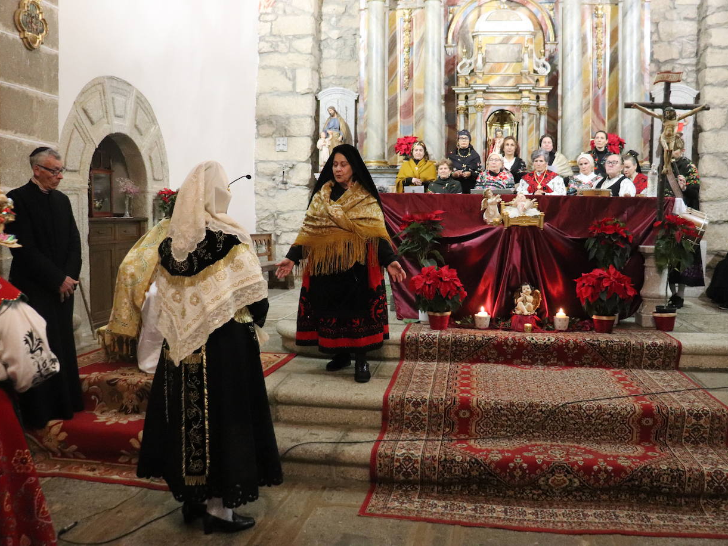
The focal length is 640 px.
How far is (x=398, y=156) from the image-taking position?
8.93 m

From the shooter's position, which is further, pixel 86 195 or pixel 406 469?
pixel 86 195

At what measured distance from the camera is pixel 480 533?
2.84m

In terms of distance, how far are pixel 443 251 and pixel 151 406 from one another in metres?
2.92

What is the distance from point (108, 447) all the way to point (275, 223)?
608cm

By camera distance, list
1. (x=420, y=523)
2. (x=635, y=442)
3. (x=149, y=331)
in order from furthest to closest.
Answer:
(x=149, y=331)
(x=635, y=442)
(x=420, y=523)

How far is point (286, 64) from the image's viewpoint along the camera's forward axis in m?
9.25

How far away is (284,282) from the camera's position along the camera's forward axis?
8.65 m

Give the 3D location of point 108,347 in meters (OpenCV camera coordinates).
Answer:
(-1.73, 0.51, 4.39)

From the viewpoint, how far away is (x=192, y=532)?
2.86 m

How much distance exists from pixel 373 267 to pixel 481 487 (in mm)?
1443

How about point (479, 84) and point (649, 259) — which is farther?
point (479, 84)

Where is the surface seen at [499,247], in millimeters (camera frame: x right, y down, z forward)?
(1077, -201, 5111)

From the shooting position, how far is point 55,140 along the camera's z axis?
492 centimetres

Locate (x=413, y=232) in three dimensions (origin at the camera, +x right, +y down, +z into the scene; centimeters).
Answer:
(39, -32, 506)

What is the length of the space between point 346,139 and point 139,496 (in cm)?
672

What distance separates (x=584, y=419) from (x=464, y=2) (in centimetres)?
737

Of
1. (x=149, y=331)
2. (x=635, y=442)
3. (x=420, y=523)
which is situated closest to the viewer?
(x=420, y=523)

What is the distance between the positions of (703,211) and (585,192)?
14.2 feet

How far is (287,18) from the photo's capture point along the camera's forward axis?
9211 millimetres

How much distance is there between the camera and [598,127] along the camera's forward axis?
28.6 feet

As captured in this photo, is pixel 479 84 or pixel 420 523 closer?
pixel 420 523

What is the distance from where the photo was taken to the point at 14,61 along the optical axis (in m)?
4.44
